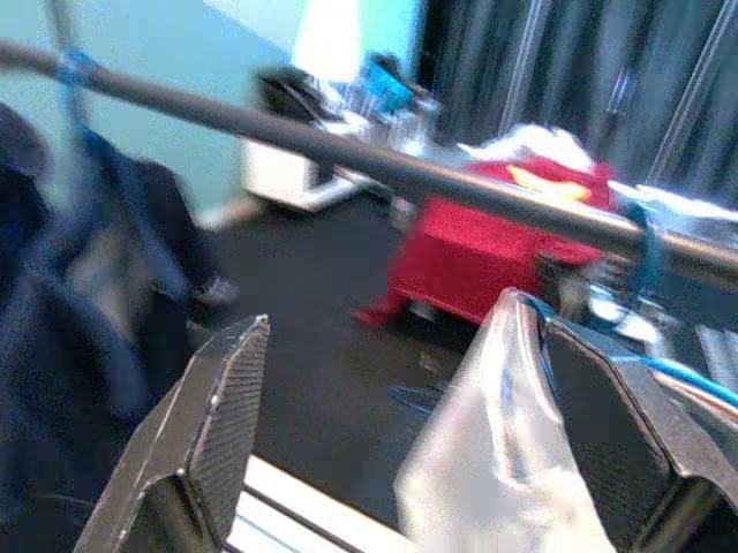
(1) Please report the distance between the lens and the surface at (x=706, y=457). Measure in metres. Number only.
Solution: 0.068
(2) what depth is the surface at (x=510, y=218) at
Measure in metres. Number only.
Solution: 0.225
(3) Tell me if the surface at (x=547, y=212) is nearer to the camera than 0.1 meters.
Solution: no
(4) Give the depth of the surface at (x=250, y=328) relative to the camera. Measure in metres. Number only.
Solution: 0.102
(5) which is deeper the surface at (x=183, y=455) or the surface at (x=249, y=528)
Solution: surface at (x=249, y=528)
